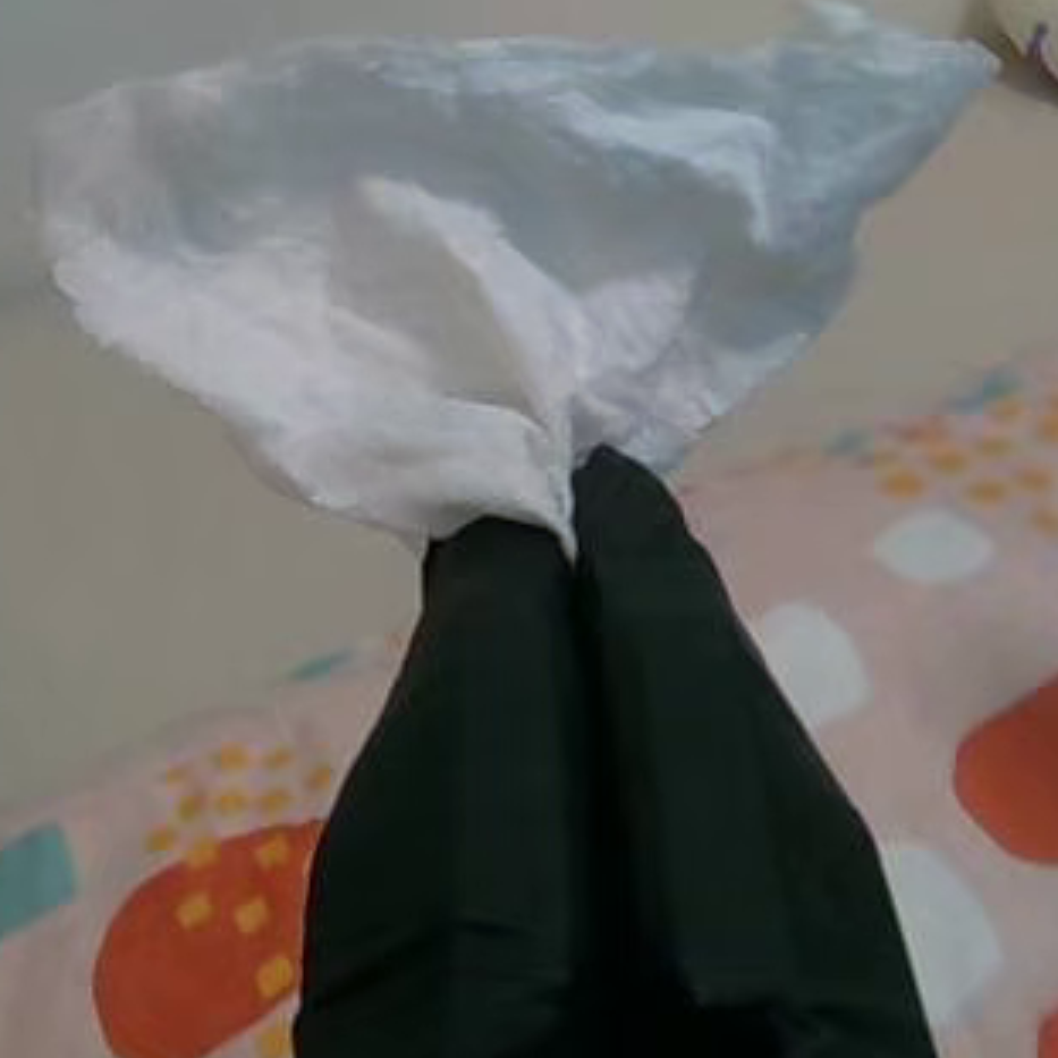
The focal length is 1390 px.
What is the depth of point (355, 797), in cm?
7.4
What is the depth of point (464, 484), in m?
0.102
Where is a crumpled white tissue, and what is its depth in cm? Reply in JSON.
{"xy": [474, 243], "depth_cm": 11.5}
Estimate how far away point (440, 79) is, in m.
0.114
